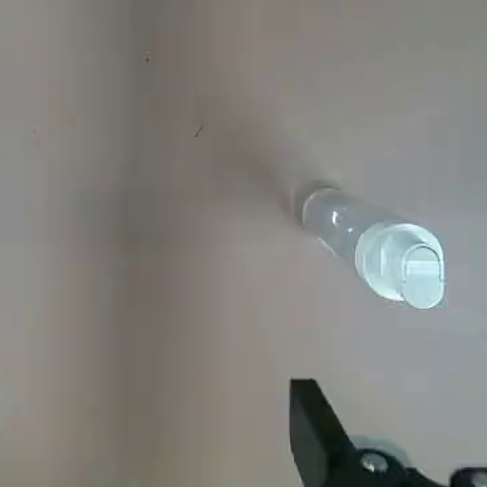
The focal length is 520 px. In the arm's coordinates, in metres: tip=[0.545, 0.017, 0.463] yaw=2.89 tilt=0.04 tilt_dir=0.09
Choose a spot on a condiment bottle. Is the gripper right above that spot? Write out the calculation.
Condiment bottle: at (383, 246)
Going straight down, the gripper lands at: (183, 199)
Offset right in the image ≈ 0.156 m
Offset up in the image ≈ -0.009 m
Image right, in the arm's axes = (cos(yaw), sin(yaw)) = (cos(2.89), sin(2.89)) = (-0.969, 0.249)
Image up, in the arm's axes = (-sin(yaw), cos(yaw)) = (-0.249, -0.969)
Move = offset right × image right + offset up × image up = 0.156 × (-0.969, 0.249) + (-0.009) × (-0.249, -0.969) = (-0.149, 0.048) m
New position = tip + move = (0.545, 0.017) + (-0.149, 0.048) = (0.396, 0.065) m
Length of the move = √((-0.149)² + 0.048²) = 0.157 m
Lined up (within 0.02 m)? 0.157 ≥ 0.02, so no
